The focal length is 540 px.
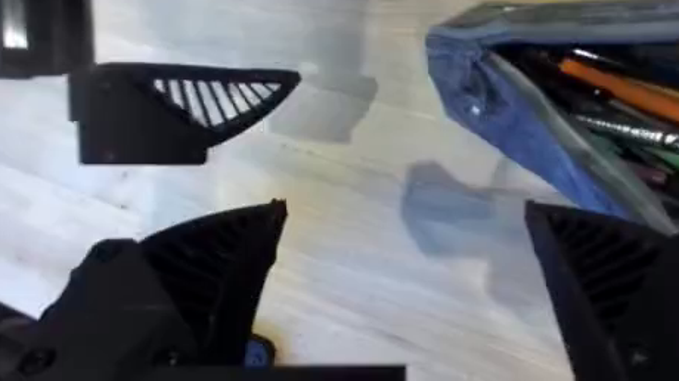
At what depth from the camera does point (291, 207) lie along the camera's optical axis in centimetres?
40.5

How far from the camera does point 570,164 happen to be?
0.799 ft

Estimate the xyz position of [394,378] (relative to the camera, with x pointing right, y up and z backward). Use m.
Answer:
(0.011, -0.035, -0.102)

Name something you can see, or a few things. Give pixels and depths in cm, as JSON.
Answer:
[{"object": "bag", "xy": [540, 143], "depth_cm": 25.7}]

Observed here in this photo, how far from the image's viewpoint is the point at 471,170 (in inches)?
13.50

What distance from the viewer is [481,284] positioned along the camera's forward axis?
351mm

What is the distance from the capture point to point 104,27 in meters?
0.458

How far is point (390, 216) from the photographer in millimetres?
373

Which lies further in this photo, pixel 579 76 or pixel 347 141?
pixel 347 141

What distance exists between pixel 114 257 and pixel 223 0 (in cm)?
30.6

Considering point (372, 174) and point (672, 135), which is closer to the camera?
point (672, 135)

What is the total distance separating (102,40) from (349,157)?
237mm

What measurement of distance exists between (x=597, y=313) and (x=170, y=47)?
392 mm

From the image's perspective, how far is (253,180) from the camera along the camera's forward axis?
1.368 ft

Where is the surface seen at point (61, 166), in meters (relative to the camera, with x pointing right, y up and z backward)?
(-0.240, 0.022, -0.500)

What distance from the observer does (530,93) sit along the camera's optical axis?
0.783 ft

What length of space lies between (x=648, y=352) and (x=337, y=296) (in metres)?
0.306

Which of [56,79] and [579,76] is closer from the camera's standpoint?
[579,76]
